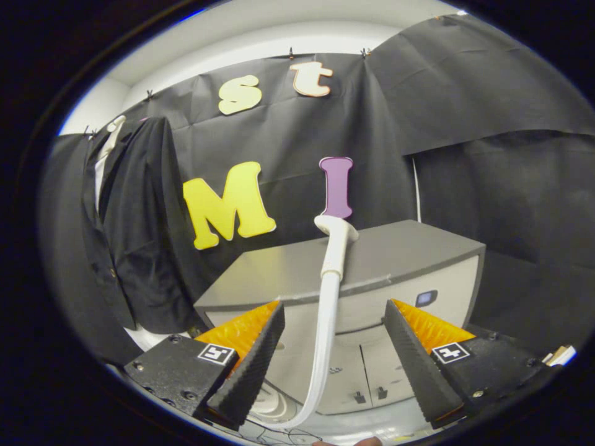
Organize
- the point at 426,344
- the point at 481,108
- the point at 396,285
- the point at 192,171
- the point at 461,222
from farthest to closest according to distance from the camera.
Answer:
the point at 192,171 > the point at 461,222 > the point at 481,108 > the point at 396,285 > the point at 426,344

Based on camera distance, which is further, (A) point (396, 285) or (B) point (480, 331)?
(B) point (480, 331)

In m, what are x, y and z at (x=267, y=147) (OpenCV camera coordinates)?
(-0.125, -0.326, 0.722)

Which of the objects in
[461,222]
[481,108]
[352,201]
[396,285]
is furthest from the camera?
[352,201]

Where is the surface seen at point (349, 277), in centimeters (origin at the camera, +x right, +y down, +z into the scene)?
(7.6, 9.5, 28.8)

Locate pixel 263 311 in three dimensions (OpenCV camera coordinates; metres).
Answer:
(-0.027, 0.070, 0.130)

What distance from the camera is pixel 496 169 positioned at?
0.358 metres

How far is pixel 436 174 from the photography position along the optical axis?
0.619 metres

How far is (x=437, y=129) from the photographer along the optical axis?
0.509m

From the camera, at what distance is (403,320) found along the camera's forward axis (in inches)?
3.82

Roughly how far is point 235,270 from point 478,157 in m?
0.782

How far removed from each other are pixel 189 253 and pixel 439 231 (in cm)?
55.4

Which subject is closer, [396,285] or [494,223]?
[396,285]

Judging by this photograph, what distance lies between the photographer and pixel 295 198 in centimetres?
77.5

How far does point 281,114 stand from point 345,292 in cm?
77.7

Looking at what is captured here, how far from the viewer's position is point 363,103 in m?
0.733

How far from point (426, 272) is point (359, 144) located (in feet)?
2.374

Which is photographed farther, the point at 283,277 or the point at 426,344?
the point at 283,277

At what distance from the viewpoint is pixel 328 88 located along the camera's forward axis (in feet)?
2.307

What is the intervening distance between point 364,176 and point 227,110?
0.691 metres

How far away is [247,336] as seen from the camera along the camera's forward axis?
0.315 ft

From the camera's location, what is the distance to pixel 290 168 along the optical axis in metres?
0.751

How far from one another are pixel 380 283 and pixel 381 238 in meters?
0.207
